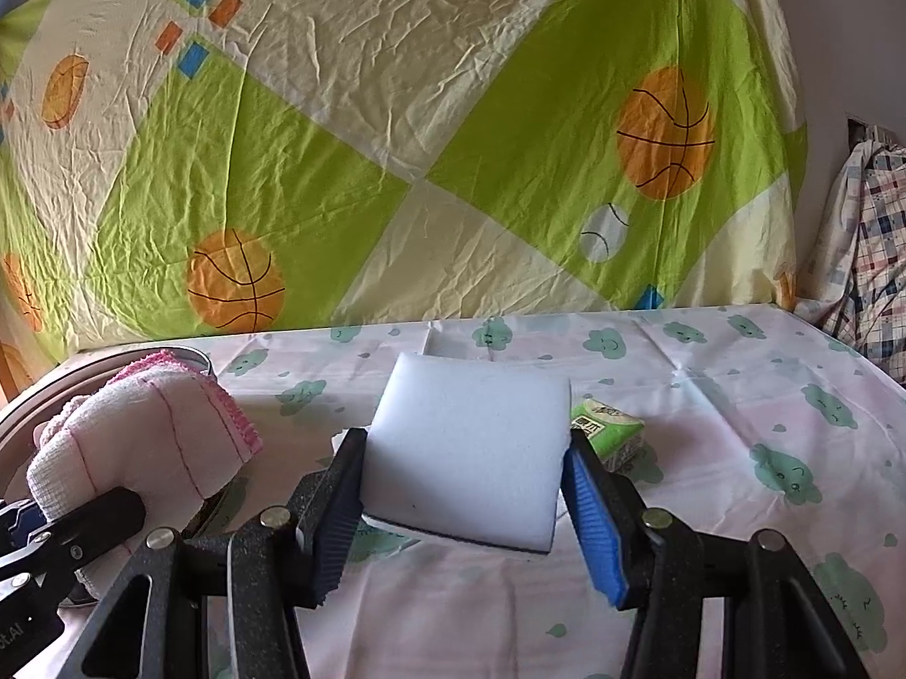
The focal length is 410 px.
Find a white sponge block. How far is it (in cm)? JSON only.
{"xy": [467, 442], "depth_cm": 10.8}
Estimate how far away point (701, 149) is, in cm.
39.8
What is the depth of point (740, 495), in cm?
19.1
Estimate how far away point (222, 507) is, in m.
0.220
